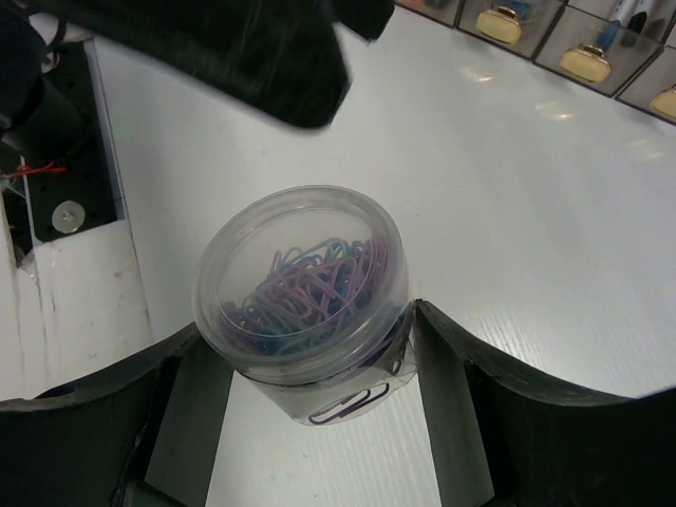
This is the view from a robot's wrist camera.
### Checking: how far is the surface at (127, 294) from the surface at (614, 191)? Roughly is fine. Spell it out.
forty-two centimetres

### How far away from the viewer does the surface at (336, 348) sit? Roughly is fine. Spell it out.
ten centimetres

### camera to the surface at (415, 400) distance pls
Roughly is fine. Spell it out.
thirty-two centimetres

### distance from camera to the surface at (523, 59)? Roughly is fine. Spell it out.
thirty-eight centimetres

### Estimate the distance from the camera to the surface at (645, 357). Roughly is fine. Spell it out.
thirty-two centimetres

